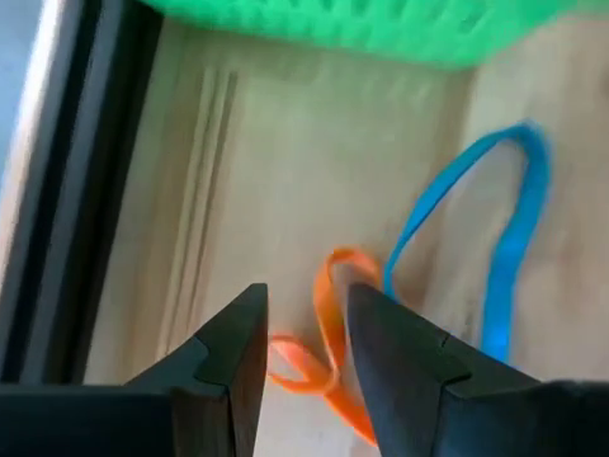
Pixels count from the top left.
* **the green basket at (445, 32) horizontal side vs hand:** Right.
